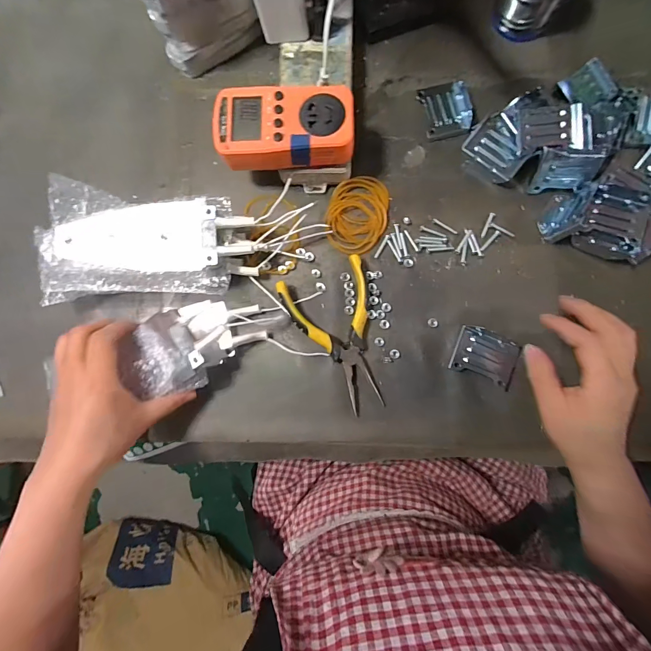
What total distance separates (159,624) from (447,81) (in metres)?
1.248

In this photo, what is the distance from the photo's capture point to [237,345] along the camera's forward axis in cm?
34.4

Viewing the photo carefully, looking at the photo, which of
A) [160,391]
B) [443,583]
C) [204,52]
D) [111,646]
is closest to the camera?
[443,583]

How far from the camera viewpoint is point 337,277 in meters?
0.358

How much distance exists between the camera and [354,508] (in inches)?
14.73

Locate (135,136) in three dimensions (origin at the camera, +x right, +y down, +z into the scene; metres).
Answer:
(-0.219, -0.218, 0.395)

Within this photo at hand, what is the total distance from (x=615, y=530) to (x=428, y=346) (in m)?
0.209

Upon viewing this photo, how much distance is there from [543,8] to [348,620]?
582 mm

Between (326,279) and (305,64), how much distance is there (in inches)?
8.81

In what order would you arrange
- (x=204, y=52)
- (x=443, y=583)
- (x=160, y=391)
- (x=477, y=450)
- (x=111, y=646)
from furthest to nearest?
(x=111, y=646), (x=204, y=52), (x=477, y=450), (x=160, y=391), (x=443, y=583)

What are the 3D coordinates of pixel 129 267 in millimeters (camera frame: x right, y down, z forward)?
(-180, -53, 315)

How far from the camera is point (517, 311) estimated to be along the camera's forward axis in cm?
35.3

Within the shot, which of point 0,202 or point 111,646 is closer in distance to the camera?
point 0,202

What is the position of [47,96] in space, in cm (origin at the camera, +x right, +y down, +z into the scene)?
(-32.6, -26.9, 40.1)

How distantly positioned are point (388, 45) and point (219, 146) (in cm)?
24.5

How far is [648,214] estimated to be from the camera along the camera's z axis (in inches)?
12.98

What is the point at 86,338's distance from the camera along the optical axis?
0.286m

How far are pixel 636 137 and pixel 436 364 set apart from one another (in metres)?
0.319

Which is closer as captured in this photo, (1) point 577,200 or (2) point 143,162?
(1) point 577,200

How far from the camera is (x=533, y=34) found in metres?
0.383

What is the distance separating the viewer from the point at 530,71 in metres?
0.380

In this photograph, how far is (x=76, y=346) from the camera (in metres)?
0.282
